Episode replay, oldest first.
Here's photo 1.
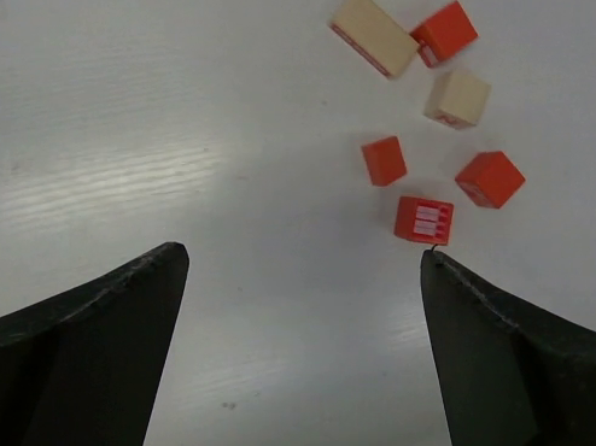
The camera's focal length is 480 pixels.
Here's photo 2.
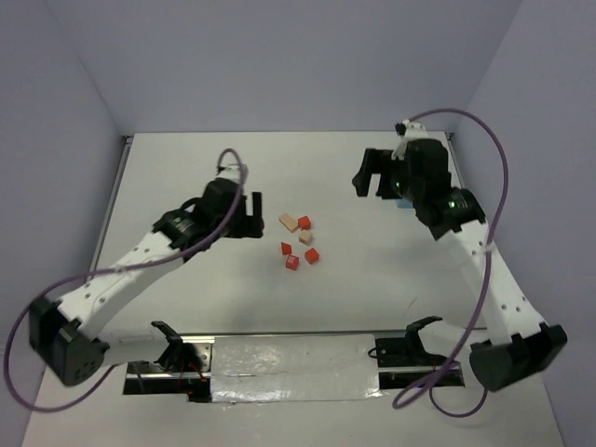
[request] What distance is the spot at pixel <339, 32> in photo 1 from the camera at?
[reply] From the lens, the spot at pixel <339, 32> in photo 1 is about 31.8 cm away.
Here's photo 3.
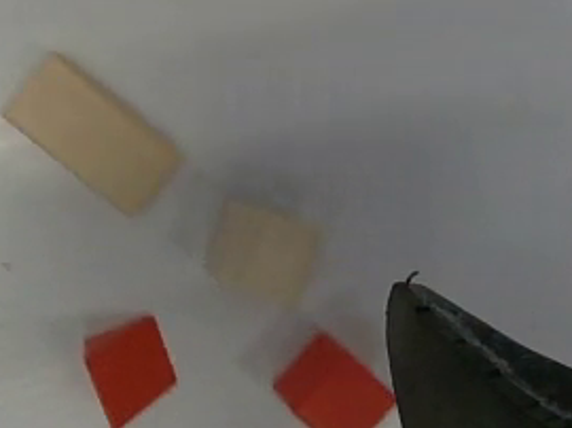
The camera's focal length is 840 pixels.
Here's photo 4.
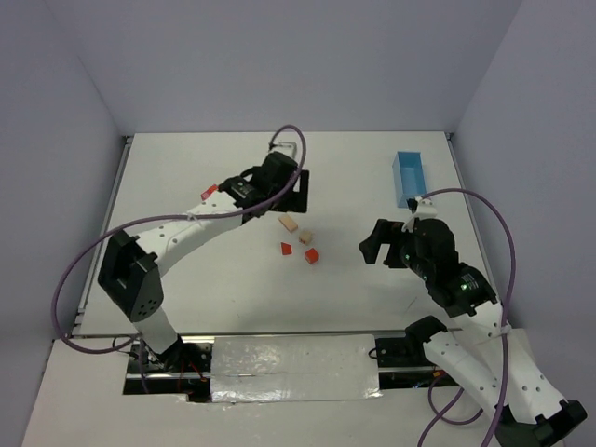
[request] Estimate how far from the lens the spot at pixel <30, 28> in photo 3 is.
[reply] The spot at pixel <30, 28> in photo 3 sits 29.0 cm from the camera.
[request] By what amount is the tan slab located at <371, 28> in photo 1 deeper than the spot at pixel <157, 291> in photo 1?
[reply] How much farther the tan slab located at <371, 28> in photo 1 is than the spot at pixel <157, 291> in photo 1 from the camera: 18.2 cm.
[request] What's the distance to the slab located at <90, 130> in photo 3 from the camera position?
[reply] By my estimate, the slab located at <90, 130> in photo 3 is 28.4 cm from the camera.
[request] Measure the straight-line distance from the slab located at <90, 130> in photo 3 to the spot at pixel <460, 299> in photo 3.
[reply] distance from the slab located at <90, 130> in photo 3 to the spot at pixel <460, 299> in photo 3 is roughly 16.1 cm
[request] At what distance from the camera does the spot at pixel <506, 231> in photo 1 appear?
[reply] The camera's distance to the spot at pixel <506, 231> in photo 1 comes out to 35.4 cm.
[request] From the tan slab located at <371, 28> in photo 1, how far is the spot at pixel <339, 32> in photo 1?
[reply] A string stretched from the tan slab located at <371, 28> in photo 1 to the spot at pixel <339, 32> in photo 1 would measure 2.3 cm.
